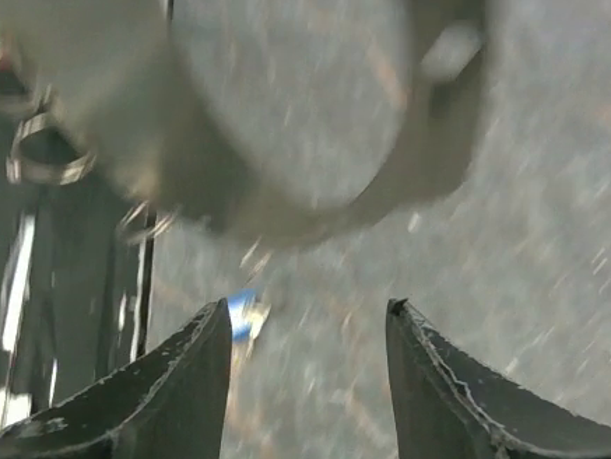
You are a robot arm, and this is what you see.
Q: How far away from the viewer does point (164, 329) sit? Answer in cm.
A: 32.1 centimeters or so.
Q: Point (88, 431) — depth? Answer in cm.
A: Roughly 7.2 centimeters.
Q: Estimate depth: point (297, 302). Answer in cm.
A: The camera is 34.2 centimeters from point (297, 302).
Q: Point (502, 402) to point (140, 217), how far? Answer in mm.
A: About 291 millimeters.
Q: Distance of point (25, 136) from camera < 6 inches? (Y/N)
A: N
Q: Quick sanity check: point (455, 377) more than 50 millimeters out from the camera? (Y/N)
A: Y
